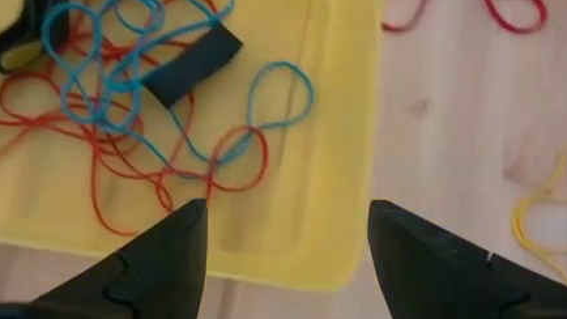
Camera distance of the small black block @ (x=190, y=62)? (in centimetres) 22.0 centimetres.
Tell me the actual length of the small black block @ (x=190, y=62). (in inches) 2.1 inches.
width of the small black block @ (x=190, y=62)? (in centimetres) 1.8 centimetres.
